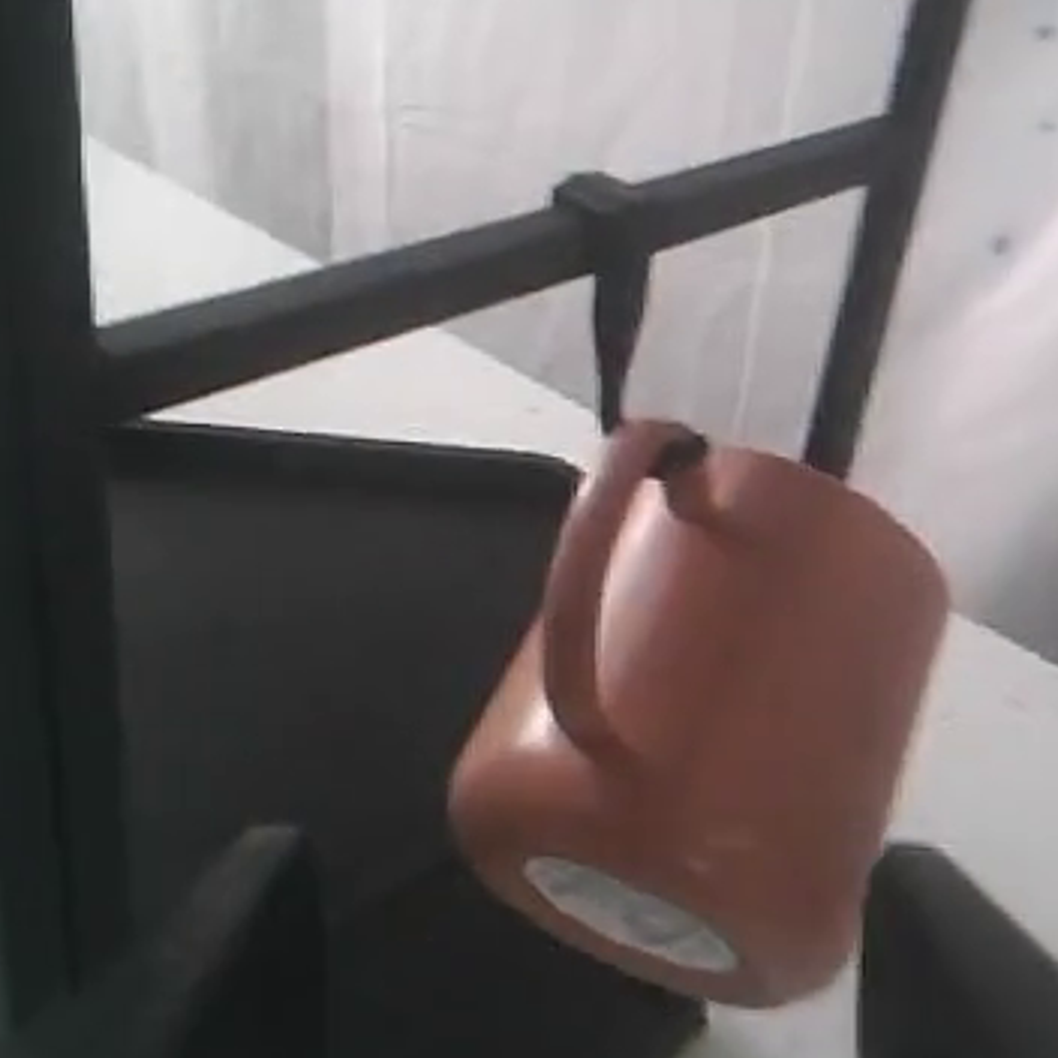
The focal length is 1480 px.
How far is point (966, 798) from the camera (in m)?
0.643
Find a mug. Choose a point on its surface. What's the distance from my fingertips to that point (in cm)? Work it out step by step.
Where the fingertips would meet: pixel (584, 948), depth ≈ 12.0 cm
Mug: pixel (671, 795), depth ≈ 28.2 cm
Forward = object depth − fingertip depth = 28.2 − 12.0 = 16.2 cm
Right of the fingertips ≈ 1.6 cm
Down from the fingertips ≈ 1.4 cm
Total distance = √(forward² + right² + down²) = √(16.2² + 1.6² + 1.4²) = 16.3 cm
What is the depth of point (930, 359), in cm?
80.5
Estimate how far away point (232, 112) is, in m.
1.127
